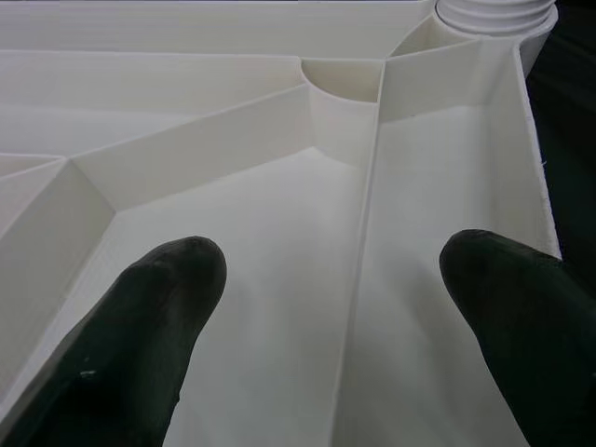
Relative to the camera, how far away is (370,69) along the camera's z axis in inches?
6.86

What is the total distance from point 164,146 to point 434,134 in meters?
0.124

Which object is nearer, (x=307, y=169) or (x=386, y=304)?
(x=386, y=304)

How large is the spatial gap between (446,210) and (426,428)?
0.083m

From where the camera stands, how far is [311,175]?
176 millimetres

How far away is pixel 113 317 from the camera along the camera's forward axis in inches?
2.41

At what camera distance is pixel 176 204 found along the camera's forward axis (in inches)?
6.75

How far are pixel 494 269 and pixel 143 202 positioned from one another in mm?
148

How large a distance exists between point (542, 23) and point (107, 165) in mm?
213

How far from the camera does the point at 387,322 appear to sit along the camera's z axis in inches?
4.52

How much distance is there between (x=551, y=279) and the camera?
66mm

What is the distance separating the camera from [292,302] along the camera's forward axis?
13.4 cm

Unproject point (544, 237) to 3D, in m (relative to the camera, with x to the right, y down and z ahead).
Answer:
(0.066, 0.004, 0.103)

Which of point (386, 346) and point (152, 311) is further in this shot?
point (386, 346)

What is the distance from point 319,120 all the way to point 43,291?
0.439 feet

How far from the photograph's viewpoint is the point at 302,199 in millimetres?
166

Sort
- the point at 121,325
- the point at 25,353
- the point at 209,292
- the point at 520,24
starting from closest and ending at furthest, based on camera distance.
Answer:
the point at 121,325
the point at 209,292
the point at 25,353
the point at 520,24

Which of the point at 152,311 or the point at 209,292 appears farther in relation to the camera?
the point at 209,292

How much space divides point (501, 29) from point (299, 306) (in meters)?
0.161

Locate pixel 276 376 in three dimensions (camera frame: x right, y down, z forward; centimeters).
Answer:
(-0.7, 4.5, 11.0)

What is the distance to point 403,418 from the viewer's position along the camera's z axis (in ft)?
0.317

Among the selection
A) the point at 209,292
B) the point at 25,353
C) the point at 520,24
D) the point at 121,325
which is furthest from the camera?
the point at 520,24

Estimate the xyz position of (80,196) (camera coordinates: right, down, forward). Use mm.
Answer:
(-99, -12, 169)
